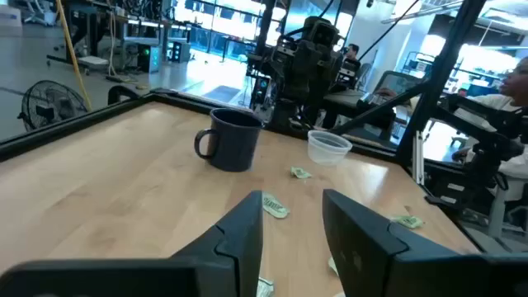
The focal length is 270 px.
The black handled mug at (231, 138) width?
Answer: 0.102 meters
please estimate depth for the black handled mug at (231, 138)
Answer: 0.469 meters
